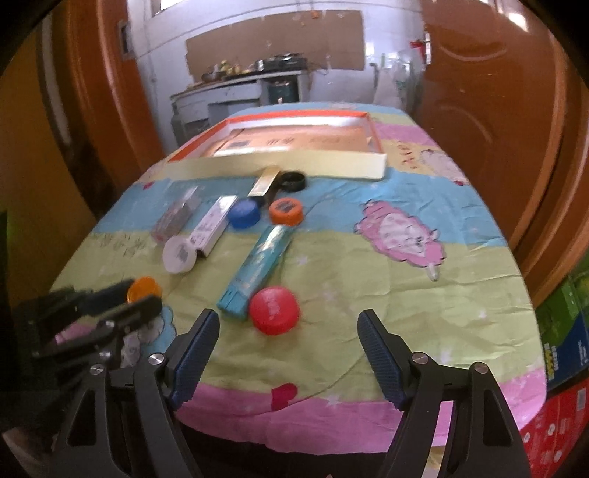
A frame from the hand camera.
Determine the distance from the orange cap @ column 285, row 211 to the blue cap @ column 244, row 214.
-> 4 cm
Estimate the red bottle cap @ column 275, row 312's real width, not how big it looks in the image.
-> 3 cm
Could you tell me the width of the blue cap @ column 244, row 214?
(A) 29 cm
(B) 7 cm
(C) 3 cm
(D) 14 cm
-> (C)
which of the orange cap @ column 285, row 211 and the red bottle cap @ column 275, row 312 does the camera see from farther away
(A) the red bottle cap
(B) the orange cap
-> (B)
